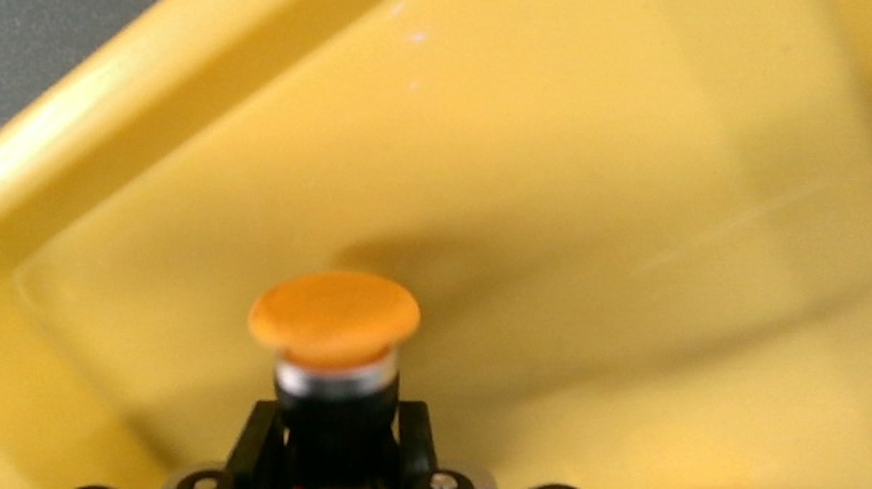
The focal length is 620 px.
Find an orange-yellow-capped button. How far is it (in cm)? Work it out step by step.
Pixel: (335, 320)
Edge pixels: (249, 321), (418, 321)
Apparent span = 418 - 249 = 169 px
Real span: about 3.8 cm
Depth = focal length * real span / apparent span = 620 * 3.8 / 169 = 13.9 cm
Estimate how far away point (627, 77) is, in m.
0.147
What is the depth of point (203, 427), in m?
0.188
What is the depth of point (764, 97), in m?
0.146
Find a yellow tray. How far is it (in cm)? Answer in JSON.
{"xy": [547, 86], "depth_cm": 14.9}
